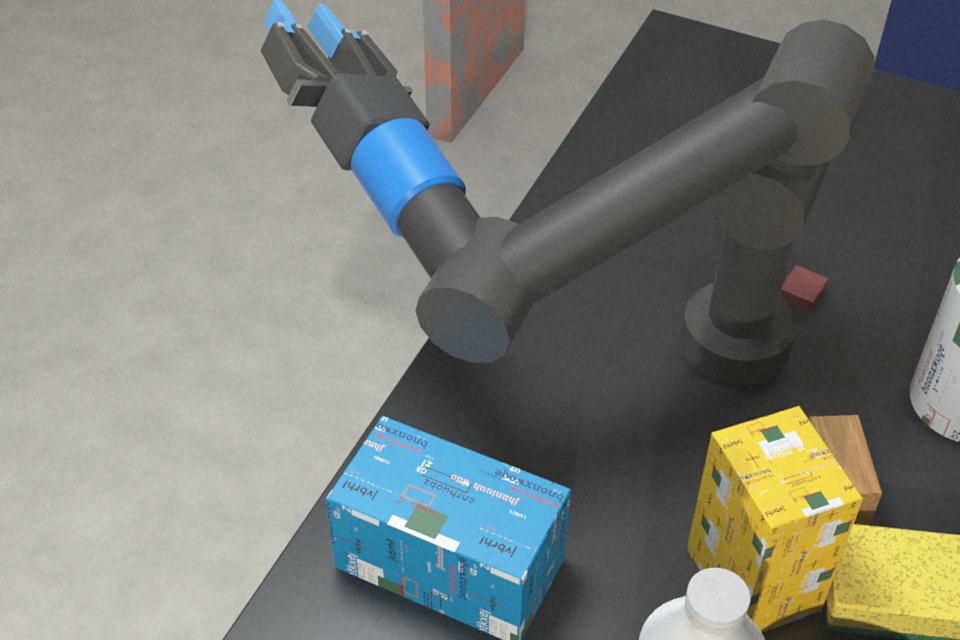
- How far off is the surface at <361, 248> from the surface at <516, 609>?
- approximately 1279 mm
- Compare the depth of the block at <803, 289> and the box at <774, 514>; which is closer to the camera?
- the box
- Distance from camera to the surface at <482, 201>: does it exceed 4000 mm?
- nope
